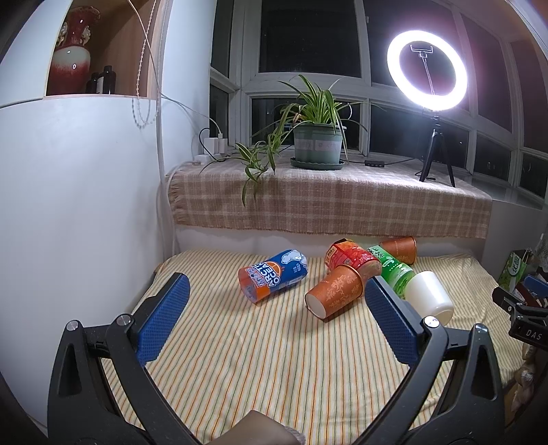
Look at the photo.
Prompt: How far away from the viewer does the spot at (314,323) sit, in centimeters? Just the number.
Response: 31.3

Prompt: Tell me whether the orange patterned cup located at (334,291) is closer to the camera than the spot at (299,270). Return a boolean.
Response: True

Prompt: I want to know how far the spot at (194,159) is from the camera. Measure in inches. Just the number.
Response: 24.7

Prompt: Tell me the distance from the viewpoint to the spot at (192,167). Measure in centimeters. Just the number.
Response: 53.2

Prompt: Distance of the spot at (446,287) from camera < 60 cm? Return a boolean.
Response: True

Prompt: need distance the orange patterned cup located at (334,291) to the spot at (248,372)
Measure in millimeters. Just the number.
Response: 181

